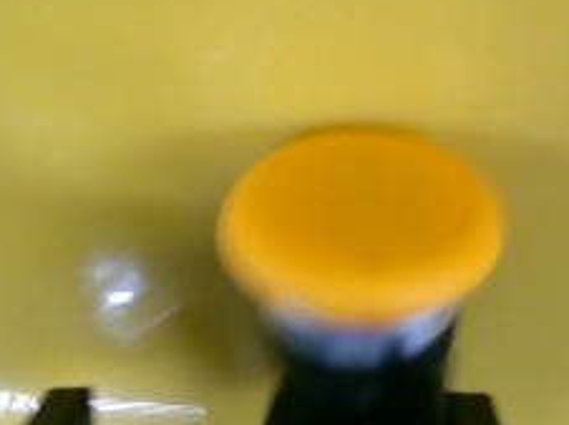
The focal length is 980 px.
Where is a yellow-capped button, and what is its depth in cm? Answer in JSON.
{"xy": [361, 225], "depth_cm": 13.8}
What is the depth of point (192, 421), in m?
0.193
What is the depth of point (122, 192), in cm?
16.5
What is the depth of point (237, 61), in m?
0.152
